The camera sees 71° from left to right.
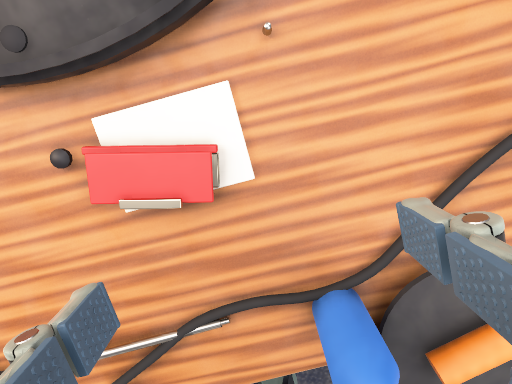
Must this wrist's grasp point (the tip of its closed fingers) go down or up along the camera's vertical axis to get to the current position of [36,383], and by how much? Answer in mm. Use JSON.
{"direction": "down", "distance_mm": 27}

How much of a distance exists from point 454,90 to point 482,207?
5.00 inches

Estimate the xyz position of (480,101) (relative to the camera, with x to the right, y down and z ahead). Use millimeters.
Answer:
(220, -89, 352)

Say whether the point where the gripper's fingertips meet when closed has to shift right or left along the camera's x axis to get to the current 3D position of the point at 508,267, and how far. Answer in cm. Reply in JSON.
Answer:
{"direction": "right", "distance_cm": 6.8}

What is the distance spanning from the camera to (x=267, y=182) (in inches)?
14.55

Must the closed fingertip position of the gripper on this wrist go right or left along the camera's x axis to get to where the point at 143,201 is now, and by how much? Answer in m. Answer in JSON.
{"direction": "left", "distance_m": 0.106}

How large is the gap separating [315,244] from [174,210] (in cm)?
15.4

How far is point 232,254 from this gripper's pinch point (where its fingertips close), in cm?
22.5

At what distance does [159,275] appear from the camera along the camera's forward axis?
1.290 ft

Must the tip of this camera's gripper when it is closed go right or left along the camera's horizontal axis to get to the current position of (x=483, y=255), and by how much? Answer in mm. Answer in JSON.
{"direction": "right", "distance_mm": 67}

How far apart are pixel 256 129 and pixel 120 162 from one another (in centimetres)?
13.4

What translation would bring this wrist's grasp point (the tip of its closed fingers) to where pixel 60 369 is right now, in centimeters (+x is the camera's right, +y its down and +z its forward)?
(-6.7, 2.8, -4.1)

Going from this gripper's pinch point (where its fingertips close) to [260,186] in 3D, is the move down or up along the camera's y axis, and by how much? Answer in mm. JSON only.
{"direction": "up", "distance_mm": 40}

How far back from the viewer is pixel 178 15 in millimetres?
311

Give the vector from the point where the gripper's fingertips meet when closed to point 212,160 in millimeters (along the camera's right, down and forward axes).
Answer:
(-41, -65, 186)

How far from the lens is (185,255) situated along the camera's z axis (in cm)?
38.8

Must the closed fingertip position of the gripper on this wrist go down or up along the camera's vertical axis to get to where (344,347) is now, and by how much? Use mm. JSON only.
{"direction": "down", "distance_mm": 97}

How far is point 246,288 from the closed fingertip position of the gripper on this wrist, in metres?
0.242

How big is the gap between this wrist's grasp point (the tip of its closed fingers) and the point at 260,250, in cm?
22.2

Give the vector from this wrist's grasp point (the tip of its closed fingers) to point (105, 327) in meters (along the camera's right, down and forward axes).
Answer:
(-0.066, 0.026, -0.007)
